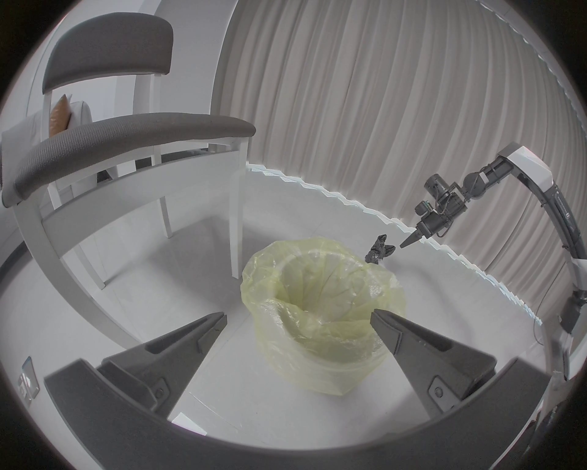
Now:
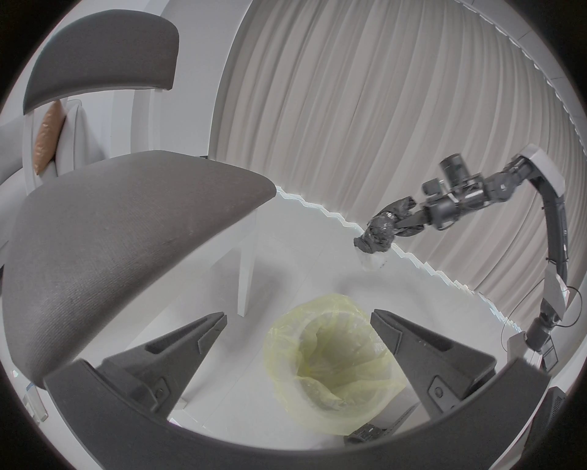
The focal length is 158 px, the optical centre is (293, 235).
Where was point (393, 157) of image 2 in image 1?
[389, 132]
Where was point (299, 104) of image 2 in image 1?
[292, 89]
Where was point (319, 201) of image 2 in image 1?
[319, 181]
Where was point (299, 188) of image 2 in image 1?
[298, 170]
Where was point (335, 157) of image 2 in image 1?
[331, 137]
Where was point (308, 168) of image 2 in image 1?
[305, 150]
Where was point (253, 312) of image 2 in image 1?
hidden
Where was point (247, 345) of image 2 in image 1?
[240, 306]
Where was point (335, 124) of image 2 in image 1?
[329, 105]
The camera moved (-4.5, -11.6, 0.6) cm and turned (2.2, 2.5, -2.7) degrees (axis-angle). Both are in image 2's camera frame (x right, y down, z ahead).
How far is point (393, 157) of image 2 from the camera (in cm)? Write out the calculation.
Match in image 1: (389, 132)
Lens distortion: too large to triangulate
Depth by eye ≈ 103.4 cm
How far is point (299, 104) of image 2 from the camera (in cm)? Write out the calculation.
Match in image 1: (292, 89)
Lens distortion: too large to triangulate
Depth by eye ≈ 116.2 cm
